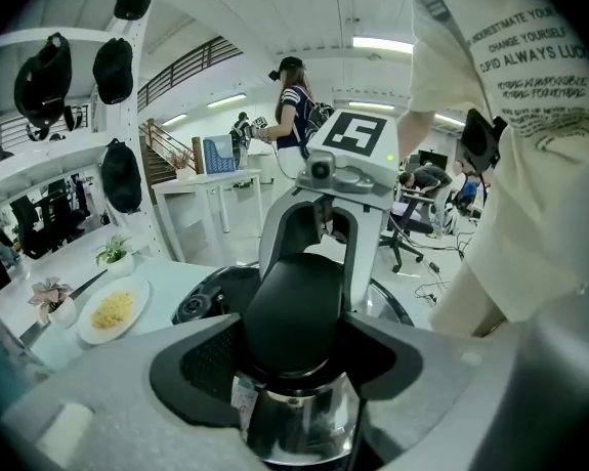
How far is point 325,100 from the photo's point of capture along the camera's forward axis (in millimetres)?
3214

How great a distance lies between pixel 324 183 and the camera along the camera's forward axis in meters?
0.15

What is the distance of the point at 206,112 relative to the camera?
3.42m

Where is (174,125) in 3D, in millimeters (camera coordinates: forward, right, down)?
(3528, -3752, -3514)

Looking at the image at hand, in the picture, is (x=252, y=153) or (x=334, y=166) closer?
(x=334, y=166)

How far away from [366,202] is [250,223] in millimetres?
2140

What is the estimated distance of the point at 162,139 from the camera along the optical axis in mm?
3294

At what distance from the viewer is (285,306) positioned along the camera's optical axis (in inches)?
3.35

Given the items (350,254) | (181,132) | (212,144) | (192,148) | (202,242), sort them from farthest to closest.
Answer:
(181,132)
(192,148)
(202,242)
(212,144)
(350,254)

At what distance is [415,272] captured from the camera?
1.20m

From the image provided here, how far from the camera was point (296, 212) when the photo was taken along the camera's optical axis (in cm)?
15.7

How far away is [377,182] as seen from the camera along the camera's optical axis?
13.8 centimetres

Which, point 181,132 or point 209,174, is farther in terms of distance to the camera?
point 181,132

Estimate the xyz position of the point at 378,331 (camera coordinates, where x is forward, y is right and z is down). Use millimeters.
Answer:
(61, 40, 45)

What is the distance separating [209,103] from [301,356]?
541.9cm

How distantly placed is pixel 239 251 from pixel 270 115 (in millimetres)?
3793

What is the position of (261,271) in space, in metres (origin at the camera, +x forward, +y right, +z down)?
(0.130, -0.028, 0.032)

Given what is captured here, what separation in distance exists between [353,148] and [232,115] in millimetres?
4984

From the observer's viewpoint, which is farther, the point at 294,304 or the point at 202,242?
the point at 202,242

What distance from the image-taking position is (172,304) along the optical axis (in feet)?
0.62

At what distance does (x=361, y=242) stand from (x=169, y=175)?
15.130 feet

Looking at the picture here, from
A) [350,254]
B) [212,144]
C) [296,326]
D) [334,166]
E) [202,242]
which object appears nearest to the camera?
[296,326]

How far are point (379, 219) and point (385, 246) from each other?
177.3 cm
